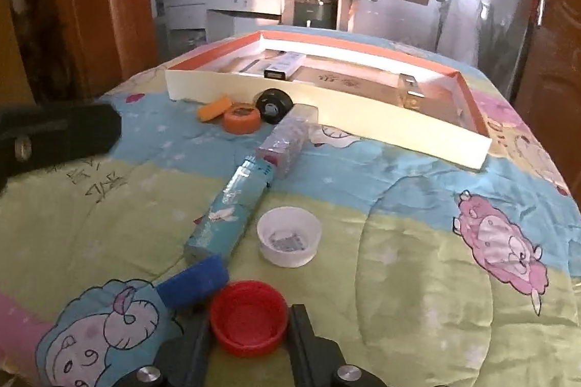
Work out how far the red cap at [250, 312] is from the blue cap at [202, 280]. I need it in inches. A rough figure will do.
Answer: 1 inch
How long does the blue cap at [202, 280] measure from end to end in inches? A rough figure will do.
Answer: 1 inch
